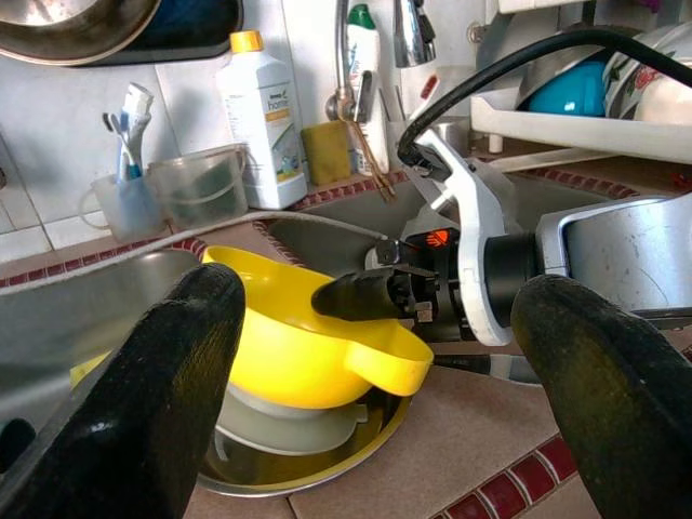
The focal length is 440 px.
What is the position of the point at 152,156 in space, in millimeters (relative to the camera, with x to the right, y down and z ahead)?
(-271, -139, 600)

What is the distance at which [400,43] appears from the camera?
0.52 m

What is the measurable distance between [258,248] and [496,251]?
1.128 feet

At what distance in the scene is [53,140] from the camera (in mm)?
542

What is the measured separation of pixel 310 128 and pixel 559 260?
1.771 feet

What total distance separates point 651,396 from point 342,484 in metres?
0.19

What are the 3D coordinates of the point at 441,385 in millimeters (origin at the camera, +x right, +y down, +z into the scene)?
(57, 79, 267)

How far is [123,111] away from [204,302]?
0.51m

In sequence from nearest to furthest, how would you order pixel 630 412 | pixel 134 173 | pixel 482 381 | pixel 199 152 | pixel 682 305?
pixel 630 412
pixel 682 305
pixel 482 381
pixel 134 173
pixel 199 152

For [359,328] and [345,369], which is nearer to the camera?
[345,369]

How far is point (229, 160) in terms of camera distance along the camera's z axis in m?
0.55

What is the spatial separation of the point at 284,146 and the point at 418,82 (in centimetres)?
30.9

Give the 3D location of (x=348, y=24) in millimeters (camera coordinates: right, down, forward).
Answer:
(0, -340, 632)

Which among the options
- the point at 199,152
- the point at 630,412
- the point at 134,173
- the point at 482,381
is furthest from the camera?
the point at 199,152

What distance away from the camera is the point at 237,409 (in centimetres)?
22.5

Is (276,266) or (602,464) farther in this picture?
(276,266)

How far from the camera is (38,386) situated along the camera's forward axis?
0.54 meters

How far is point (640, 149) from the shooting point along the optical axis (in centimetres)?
51.1

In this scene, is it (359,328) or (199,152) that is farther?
(199,152)

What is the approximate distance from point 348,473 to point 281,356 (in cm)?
7.9

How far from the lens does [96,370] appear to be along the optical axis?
0.207 feet

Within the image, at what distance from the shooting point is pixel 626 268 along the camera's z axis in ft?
0.57

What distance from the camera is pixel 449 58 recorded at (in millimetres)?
774
